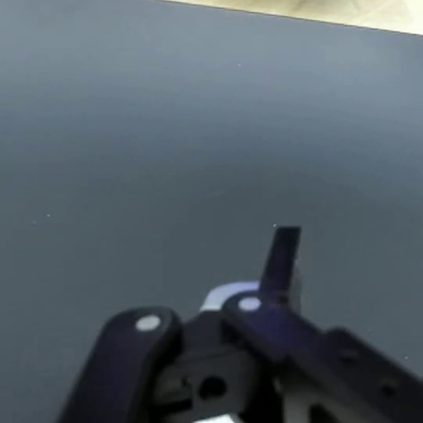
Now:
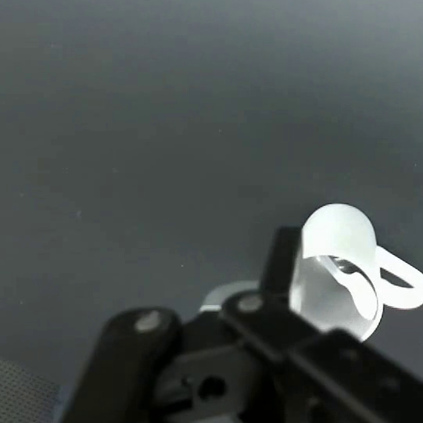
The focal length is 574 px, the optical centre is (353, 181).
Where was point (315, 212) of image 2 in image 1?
hidden
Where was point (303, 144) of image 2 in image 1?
hidden
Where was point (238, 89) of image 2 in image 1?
[73, 301]
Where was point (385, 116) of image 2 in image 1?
[204, 278]
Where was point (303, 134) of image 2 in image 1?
hidden
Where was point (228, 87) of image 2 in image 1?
[64, 303]
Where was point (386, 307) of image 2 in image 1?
out of view
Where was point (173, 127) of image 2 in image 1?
[28, 352]
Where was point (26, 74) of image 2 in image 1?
out of view
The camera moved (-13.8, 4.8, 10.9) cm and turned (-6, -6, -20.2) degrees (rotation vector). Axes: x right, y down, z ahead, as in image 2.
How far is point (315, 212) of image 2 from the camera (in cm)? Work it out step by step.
Match in image 1: hidden, so can't triangulate
Depth by eye ~ 54.9 cm
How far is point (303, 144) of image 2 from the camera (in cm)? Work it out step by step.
Match in image 1: hidden, so can't triangulate
Depth by eye ~ 53.0 cm
